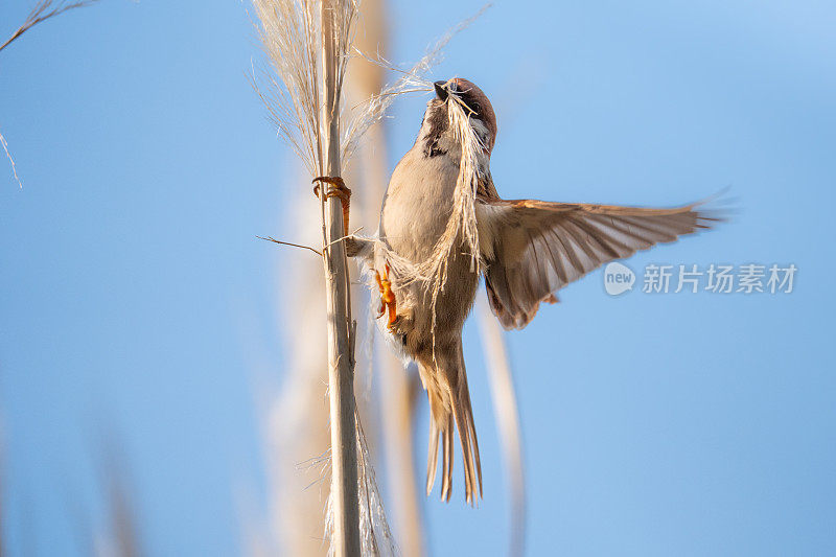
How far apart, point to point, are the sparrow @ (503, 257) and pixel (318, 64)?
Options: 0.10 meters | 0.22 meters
0.10 meters
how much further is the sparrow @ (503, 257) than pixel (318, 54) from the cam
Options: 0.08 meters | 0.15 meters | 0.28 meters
0.08 meters
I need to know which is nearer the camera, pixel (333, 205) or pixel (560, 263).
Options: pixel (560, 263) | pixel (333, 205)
pixel (333, 205)
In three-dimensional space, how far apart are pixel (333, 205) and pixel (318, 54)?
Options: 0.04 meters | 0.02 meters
0.04 meters
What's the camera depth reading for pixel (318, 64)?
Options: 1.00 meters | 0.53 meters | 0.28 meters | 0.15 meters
0.28 meters
